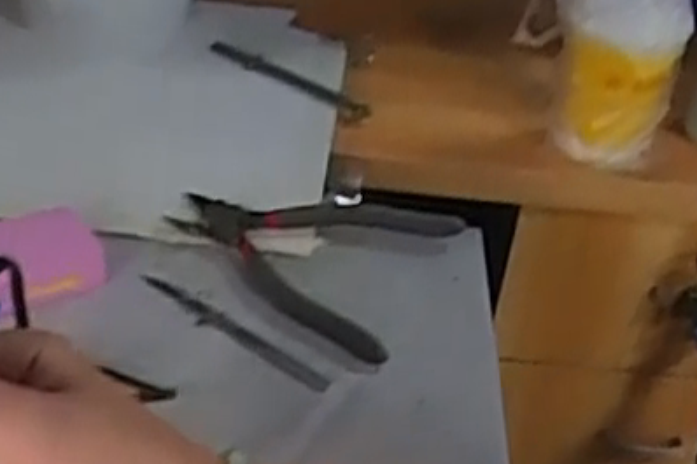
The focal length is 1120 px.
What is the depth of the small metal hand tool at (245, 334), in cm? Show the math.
Opposite edges: (140, 278), (328, 388)
Physical size across the view ≈ 12.2 cm
Apparent size = sqrt((328 - 140)^2 + (388 - 278)^2) = 218 px
Depth = focal length * physical size / apparent size = 1120 * 12.2 / 218 = 62.7 cm
